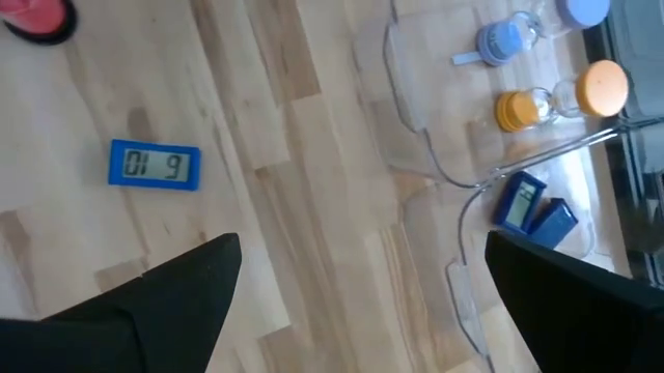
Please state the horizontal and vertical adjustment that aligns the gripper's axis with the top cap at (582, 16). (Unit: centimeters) 17.3 centimeters right, 8.8 centimeters up.
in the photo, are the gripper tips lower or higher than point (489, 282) Higher.
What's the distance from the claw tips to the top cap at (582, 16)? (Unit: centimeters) 26.8 centimeters.
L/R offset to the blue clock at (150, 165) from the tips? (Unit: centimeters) 15.7 centimeters left.
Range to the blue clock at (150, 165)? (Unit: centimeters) 25.9 centimeters.
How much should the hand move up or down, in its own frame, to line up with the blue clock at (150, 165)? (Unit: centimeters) 2.0 centimeters down.
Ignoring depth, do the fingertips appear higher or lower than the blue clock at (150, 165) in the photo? Lower.
